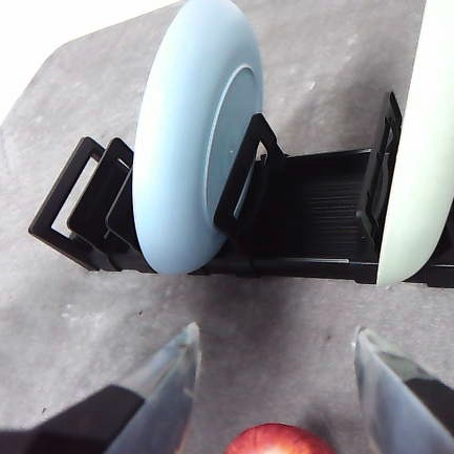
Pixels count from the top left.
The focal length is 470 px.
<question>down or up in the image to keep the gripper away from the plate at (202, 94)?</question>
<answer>Down</answer>
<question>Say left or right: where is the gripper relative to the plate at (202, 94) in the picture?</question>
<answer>Right</answer>
